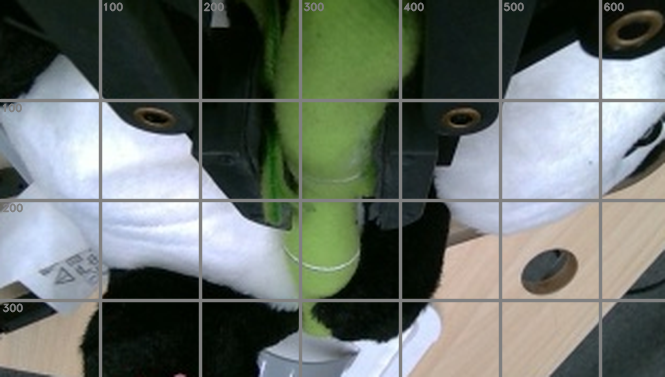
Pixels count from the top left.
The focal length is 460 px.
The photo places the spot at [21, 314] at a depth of 12.9 in.
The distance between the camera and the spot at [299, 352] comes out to 15.4 in.
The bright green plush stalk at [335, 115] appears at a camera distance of 3.1 in.
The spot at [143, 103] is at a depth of 2.9 in.
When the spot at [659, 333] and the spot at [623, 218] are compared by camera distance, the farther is the spot at [659, 333].
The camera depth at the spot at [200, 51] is 3.1 in.
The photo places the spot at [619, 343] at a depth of 52.5 in.
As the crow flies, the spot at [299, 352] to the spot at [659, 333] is 56.6 in.
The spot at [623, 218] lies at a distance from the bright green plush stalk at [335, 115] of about 14.1 in.
